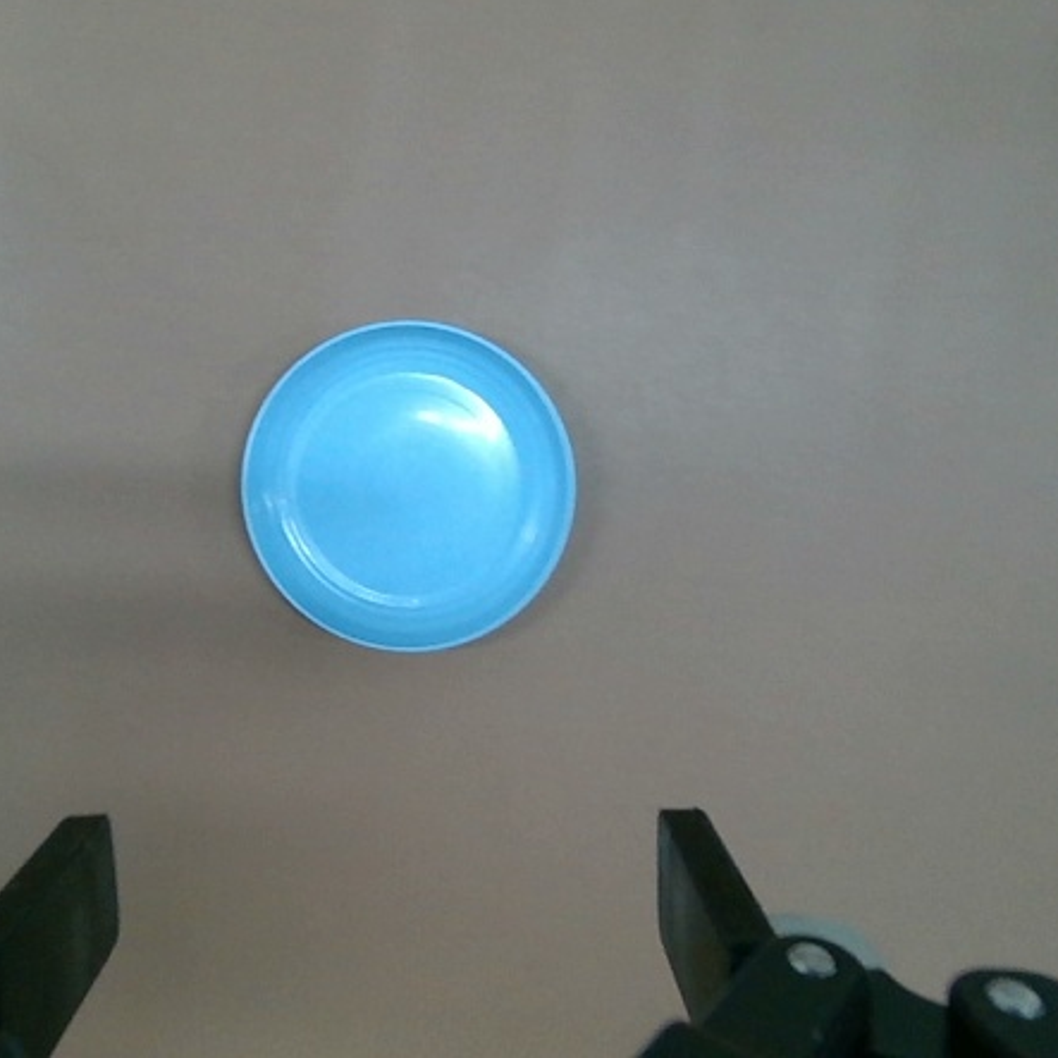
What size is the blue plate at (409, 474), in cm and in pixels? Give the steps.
Real size ≈ 19.7 cm
Edges: (242, 487), (574, 487)
Apparent size = 574 − 242 = 332 px
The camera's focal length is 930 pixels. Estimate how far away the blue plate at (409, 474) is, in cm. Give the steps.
Depth = focal length × real size / apparent size = 930 × 19.7 / 332 = 55.2 cm
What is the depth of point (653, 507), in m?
0.570
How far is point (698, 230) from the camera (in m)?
0.555
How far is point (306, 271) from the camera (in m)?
0.562
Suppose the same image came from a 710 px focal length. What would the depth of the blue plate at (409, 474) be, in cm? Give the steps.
Depth = focal length × real size / apparent size = 710 × 19.7 / 332 = 42.1 cm
